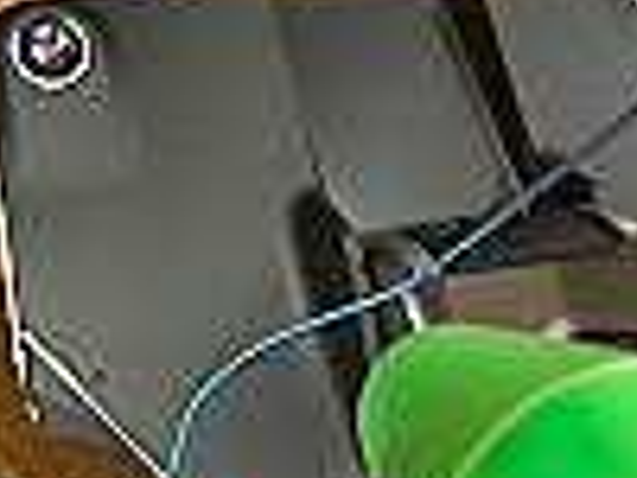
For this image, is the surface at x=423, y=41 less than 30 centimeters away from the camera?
no
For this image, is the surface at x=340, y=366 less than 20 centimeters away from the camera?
no
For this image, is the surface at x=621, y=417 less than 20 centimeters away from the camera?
yes
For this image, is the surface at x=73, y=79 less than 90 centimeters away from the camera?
yes
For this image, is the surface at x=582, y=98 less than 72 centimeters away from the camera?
yes
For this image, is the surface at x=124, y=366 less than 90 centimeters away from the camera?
yes
